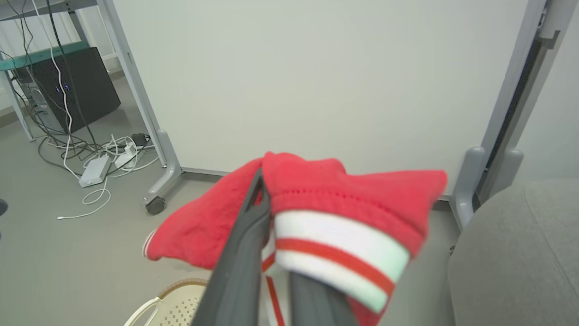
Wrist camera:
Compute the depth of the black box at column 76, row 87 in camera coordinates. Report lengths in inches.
61.4
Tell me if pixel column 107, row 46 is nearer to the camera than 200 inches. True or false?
true
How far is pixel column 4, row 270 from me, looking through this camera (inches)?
27.2
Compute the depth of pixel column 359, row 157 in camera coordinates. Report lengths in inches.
28.3
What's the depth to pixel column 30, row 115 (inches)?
55.9
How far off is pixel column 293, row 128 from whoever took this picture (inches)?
28.3
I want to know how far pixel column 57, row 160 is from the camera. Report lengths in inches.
49.0
